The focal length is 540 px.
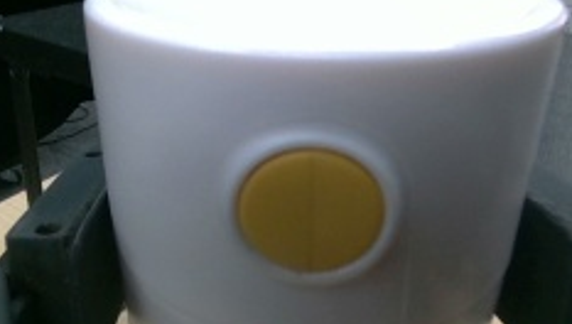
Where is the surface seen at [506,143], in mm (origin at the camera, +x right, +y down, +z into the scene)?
(25, -2, 62)

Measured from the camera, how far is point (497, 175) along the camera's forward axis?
0.207ft

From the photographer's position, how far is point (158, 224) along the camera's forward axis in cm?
6.4

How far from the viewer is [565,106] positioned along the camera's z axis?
203mm

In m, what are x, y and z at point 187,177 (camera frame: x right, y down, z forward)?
(-0.011, 0.002, 0.059)

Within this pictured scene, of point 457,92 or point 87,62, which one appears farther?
point 87,62

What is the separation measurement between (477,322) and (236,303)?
3.5cm

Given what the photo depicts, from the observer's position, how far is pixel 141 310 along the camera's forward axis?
0.075m

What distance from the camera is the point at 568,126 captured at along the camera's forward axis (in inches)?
7.37

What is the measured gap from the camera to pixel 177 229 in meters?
0.063

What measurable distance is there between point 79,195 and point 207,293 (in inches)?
1.06

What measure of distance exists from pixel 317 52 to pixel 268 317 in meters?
0.033

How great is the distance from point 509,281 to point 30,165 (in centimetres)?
25.5

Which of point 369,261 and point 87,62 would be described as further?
point 87,62

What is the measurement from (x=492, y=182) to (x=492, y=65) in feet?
0.050

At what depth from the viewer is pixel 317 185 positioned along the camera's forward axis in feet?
0.182

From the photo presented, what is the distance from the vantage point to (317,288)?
0.203ft

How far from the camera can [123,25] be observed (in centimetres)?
5.6

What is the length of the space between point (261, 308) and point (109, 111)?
0.030 meters

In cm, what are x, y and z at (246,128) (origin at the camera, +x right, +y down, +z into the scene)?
(-0.4, -0.3, 5.4)
